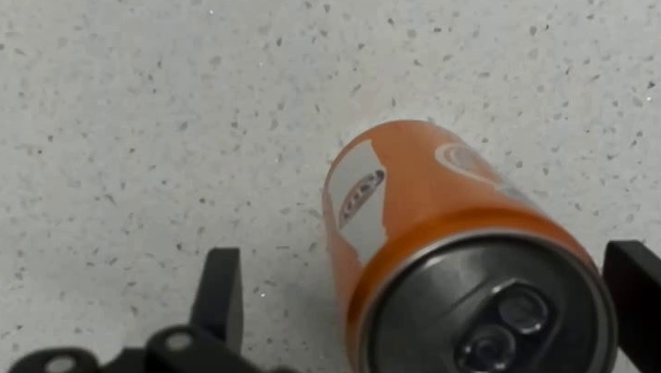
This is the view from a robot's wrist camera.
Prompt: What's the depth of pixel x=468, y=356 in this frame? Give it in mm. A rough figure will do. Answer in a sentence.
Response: Seen from the camera, pixel x=468, y=356 lies at a depth of 145 millimeters.

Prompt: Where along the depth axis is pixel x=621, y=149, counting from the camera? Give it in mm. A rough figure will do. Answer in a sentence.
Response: Pixel x=621, y=149 appears at a camera distance of 242 millimeters.

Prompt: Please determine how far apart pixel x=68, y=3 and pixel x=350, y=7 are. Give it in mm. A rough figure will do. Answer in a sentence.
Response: A straight line from pixel x=68, y=3 to pixel x=350, y=7 would be 91 millimeters long.

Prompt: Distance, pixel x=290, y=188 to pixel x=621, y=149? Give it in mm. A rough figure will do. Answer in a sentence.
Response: As the crow flies, pixel x=290, y=188 to pixel x=621, y=149 is 116 millimeters.

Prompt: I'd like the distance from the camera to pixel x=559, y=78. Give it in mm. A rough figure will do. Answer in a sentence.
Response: The depth of pixel x=559, y=78 is 234 millimeters.

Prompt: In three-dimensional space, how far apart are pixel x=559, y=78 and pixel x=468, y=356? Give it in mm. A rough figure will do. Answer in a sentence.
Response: The distance of pixel x=559, y=78 from pixel x=468, y=356 is about 124 millimeters.

